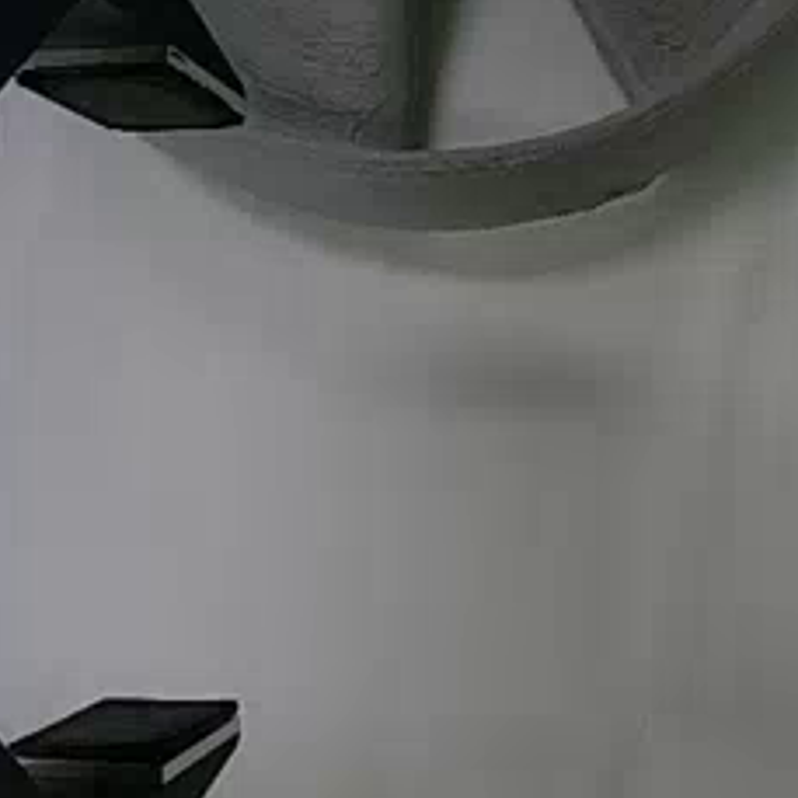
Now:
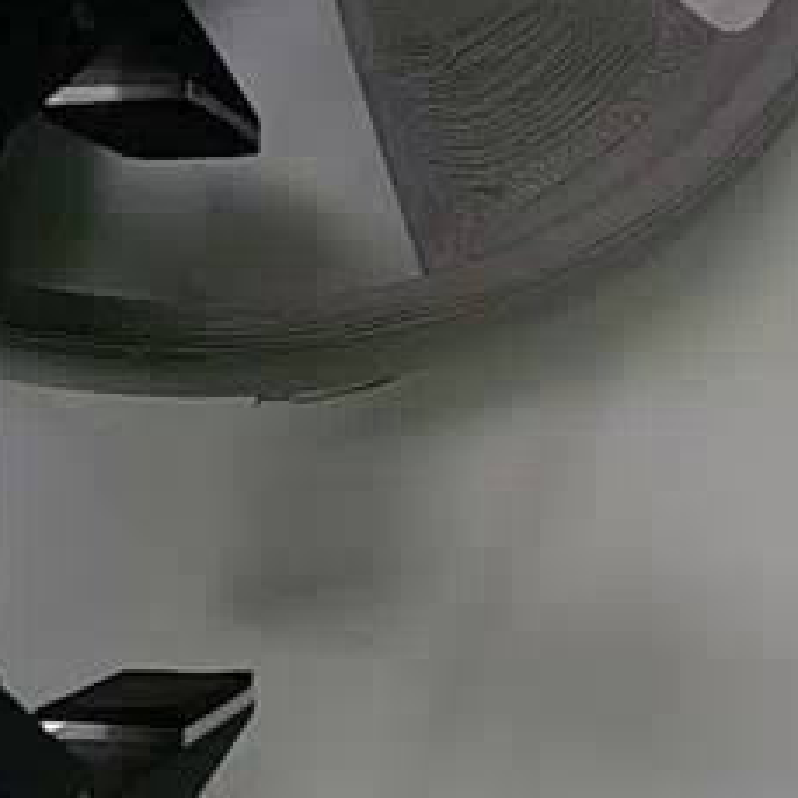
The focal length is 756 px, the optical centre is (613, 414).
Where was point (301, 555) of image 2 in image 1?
[607, 338]
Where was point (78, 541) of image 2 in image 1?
[473, 351]
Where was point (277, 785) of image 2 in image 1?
[626, 497]
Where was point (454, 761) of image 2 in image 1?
[742, 468]
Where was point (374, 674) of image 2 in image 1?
[673, 412]
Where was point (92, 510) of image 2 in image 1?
[476, 330]
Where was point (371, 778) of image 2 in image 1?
[687, 486]
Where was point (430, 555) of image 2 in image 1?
[692, 324]
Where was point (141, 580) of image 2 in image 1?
[513, 370]
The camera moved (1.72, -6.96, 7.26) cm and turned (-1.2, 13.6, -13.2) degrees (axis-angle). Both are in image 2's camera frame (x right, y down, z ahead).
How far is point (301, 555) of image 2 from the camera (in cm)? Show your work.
Same point in image 1: (607, 338)
Lens distortion: small
Without the rotation = (607, 338) rotated by (1.2, -13.6, 13.2) degrees = (445, 299)
Disparity in y = 299 − 555 = -256 px
Pixels from centre = 299 − 414 = -115 px
Depth = (focal length × move down − pixels from centre × move ahead) / disparity = (756 × (-6.96) − (-115) × 7.26) / (-256) = (-5261.76 − (-834.9)) / (-256) = -4426.86 / (-256) = 17.3 cm
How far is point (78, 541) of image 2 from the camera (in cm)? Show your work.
Same point in image 1: (473, 351)
Lens distortion: too large to triangulate
Depth by eye ≈ 15.8 cm
